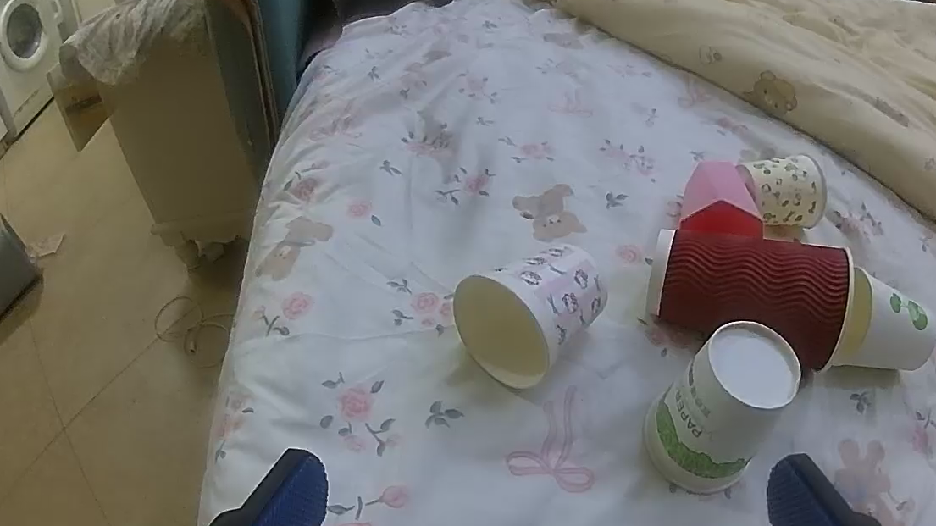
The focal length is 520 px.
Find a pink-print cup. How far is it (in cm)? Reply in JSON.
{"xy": [525, 312], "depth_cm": 26.1}
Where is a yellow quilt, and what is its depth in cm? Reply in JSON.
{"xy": [921, 94], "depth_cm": 56.6}
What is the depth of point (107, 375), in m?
0.754
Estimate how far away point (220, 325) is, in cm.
85.8
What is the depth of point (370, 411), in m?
0.278
